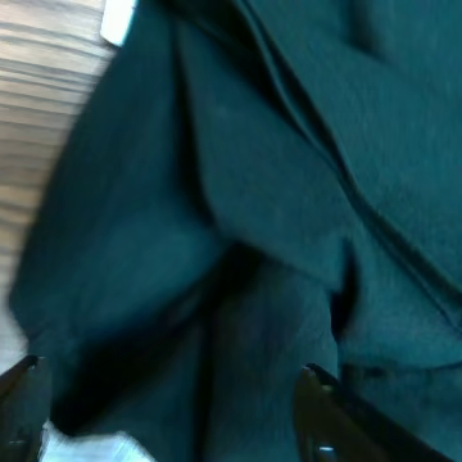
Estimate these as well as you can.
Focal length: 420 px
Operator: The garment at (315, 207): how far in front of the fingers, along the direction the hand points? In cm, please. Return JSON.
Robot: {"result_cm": 5.9}
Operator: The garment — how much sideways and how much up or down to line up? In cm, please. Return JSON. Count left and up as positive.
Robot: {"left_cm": -4.8, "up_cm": 1.8}
